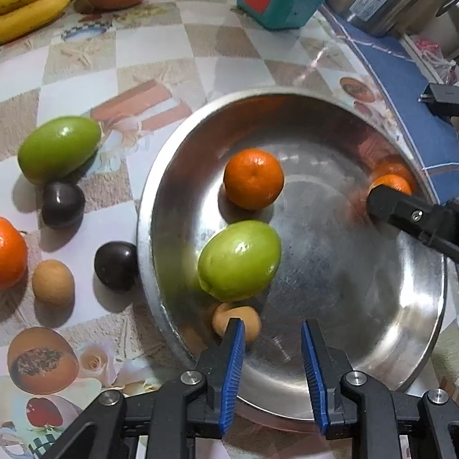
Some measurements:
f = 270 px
(1) If the steel bowl at (373, 287) were picked up and set down at the tangerine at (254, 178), which way would it have moved across the image: left or right?
Solution: left
(2) For the steel bowl at (373, 287) to reach the green fruit at (239, 260), which depth direction relative to the camera is needed: farther or closer?
Solution: closer
(3) Looking at the gripper camera image, is the tangerine wider than 0.02 meters? Yes or no?
Solution: Yes.
(4) If the small tan round fruit at (53, 281) were picked up and set down at the green fruit at (239, 260), which way would it have moved across the image: left or right?
Solution: right
